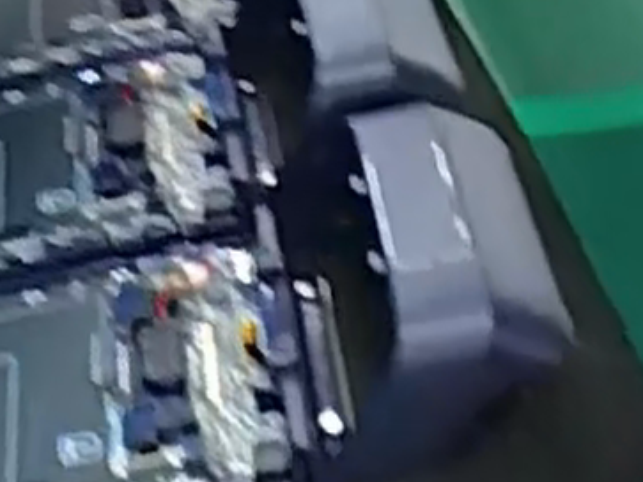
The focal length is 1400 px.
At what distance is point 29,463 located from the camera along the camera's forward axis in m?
0.329

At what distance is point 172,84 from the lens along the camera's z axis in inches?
16.24

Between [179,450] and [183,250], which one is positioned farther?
[183,250]

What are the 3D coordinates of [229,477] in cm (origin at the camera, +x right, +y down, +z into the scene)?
(-2.1, 5.3, 31.9)

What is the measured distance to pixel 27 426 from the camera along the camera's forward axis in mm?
337

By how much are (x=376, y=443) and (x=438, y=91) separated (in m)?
0.093

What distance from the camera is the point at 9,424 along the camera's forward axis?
0.339 metres

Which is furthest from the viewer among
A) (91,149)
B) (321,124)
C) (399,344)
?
(91,149)

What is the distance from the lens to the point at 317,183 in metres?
0.366

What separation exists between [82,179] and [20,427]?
0.264ft

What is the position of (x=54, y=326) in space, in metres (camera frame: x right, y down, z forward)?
(-0.068, 0.022, 0.359)

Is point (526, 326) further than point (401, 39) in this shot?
No

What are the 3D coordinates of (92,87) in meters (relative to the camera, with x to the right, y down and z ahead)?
(-0.069, -0.046, 0.423)

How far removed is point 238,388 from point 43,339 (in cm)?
5.6

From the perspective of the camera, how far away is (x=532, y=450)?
328mm

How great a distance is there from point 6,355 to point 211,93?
0.330 ft

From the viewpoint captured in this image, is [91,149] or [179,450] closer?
[179,450]

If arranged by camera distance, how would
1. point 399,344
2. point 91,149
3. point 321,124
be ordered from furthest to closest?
1. point 91,149
2. point 321,124
3. point 399,344

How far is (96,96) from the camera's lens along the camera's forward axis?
0.417 metres

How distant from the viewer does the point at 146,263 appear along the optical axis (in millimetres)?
364

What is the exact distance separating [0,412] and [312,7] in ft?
0.433

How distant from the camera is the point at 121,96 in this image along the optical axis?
41.3 centimetres

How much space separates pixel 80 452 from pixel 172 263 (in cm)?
5.8
